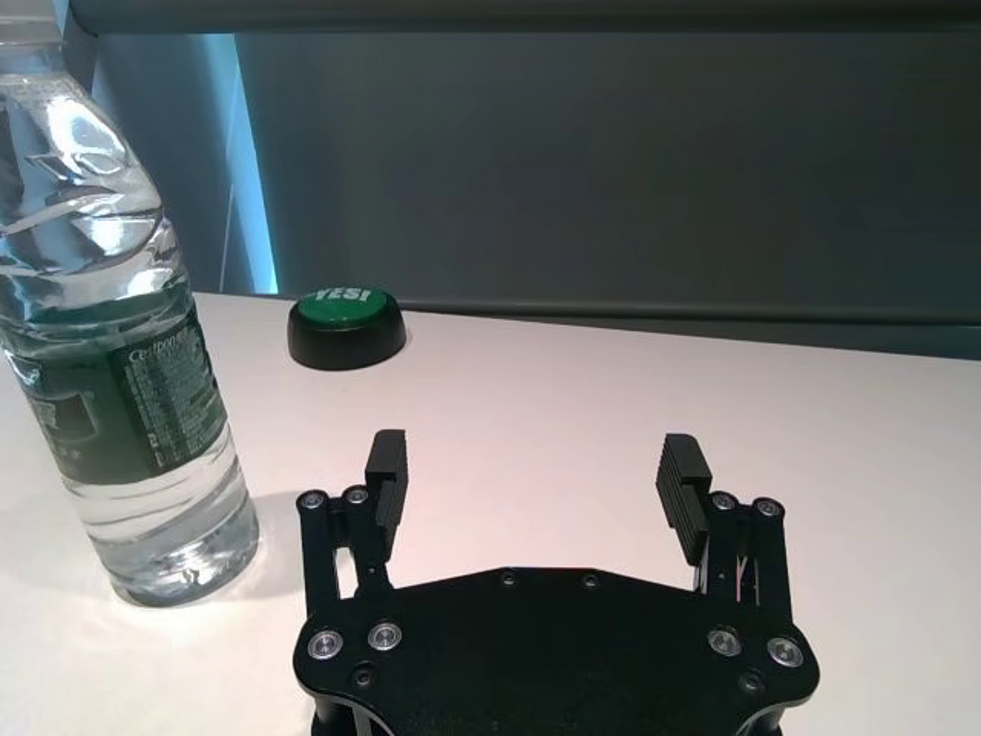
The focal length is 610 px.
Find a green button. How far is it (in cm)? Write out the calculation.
Location: (342, 307)
Opposite edges: (299, 308), (383, 308)
Size in pixels = 383 - 299 = 84 px
True size ≈ 6.1 cm
Depth = focal length × true size / size in pixels = 610 × 6.1 / 84 = 44.3 cm
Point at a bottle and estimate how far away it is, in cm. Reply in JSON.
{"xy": [100, 333], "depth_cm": 19.5}
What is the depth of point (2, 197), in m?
0.170
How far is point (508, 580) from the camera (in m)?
0.113
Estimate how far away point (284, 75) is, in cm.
90.3
